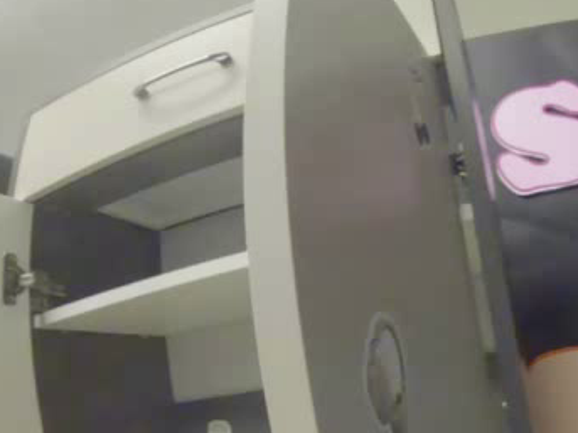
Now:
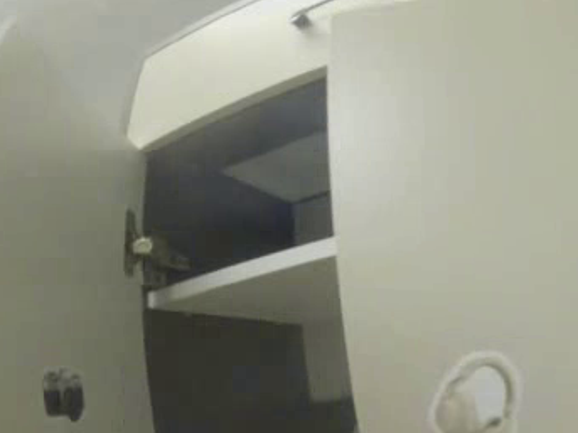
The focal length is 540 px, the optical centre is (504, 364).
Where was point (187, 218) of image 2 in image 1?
[62, 254]
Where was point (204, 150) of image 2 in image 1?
[75, 198]
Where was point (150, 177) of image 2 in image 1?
[35, 220]
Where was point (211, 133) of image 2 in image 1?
[80, 187]
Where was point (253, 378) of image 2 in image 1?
[122, 385]
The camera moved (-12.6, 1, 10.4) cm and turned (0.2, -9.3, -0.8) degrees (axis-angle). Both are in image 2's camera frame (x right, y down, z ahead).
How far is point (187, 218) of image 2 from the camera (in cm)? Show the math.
In image 1: (62, 254)
Lens distortion: too large to triangulate
Depth ≈ 46.6 cm
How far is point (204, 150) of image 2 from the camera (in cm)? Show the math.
In image 1: (75, 198)
Lens distortion: too large to triangulate
Depth ≈ 42.8 cm
